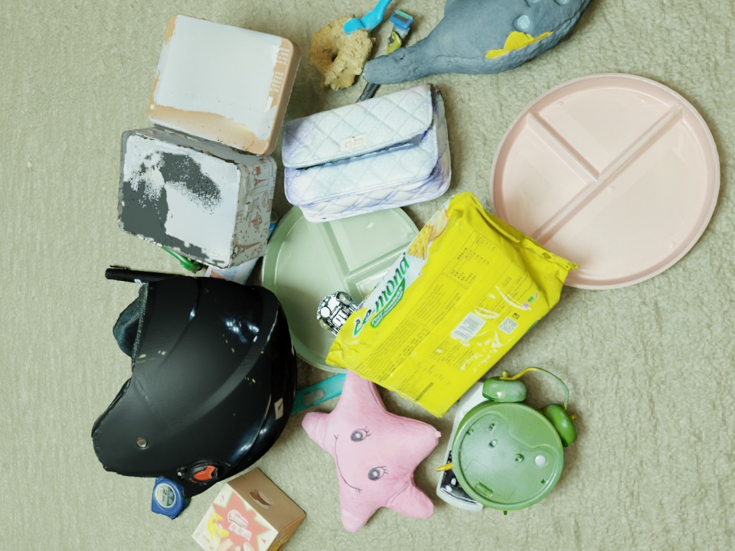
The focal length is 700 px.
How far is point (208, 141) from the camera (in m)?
0.77
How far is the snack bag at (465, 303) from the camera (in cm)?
74.7
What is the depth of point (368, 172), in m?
0.78
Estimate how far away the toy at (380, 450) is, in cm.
82.9
